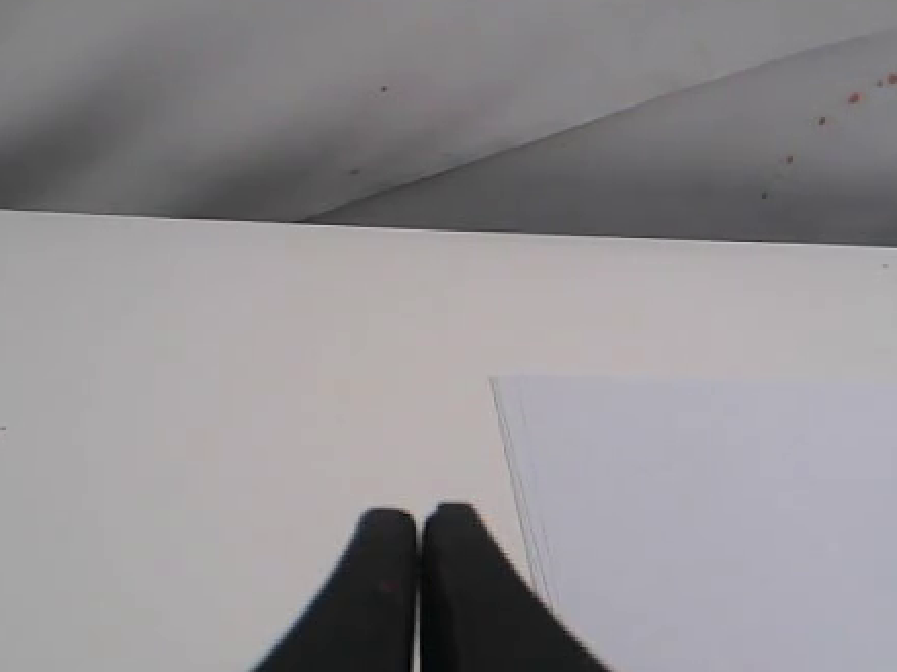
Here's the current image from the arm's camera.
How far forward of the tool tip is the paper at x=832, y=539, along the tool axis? ~11.3 in
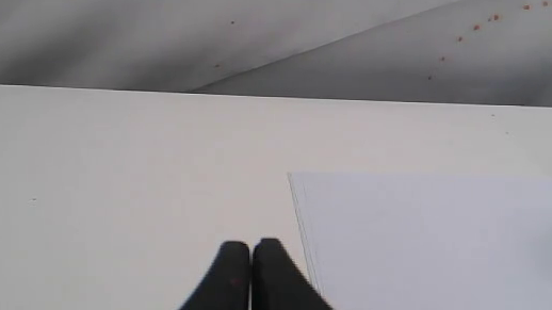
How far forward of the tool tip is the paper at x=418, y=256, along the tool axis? ~11.2 in
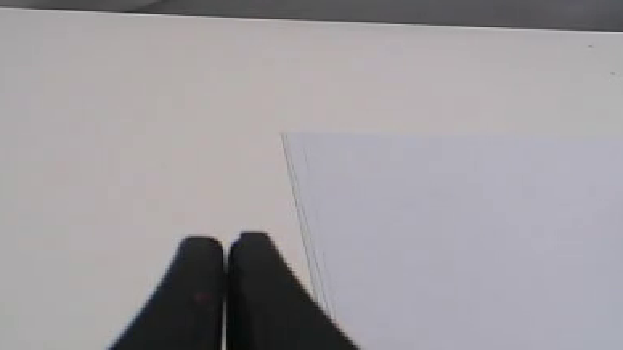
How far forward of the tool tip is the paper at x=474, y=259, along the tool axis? ~11.2 in
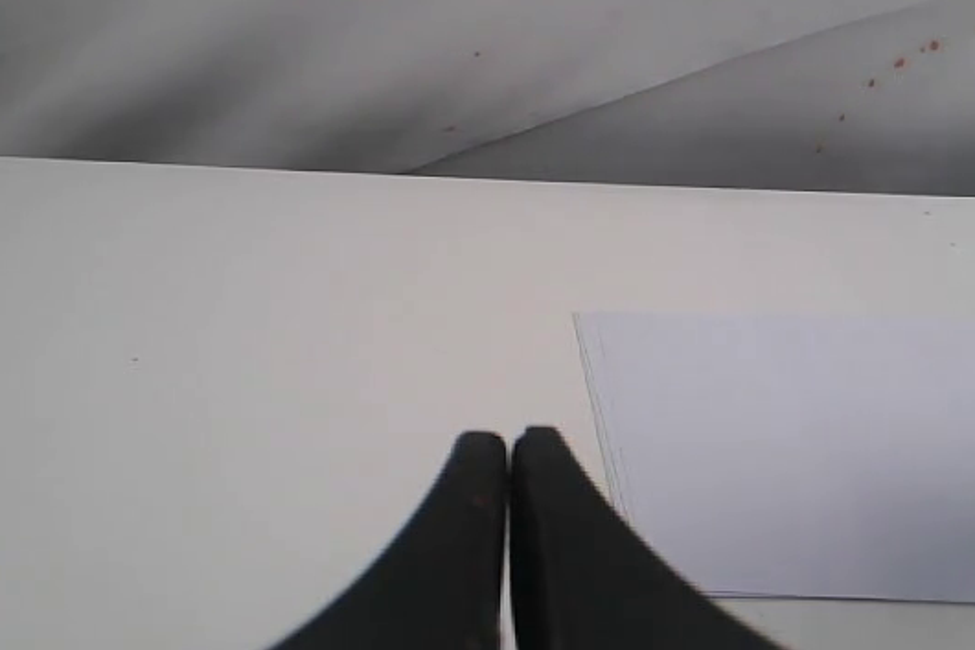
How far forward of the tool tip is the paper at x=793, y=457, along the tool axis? ~11.2 in
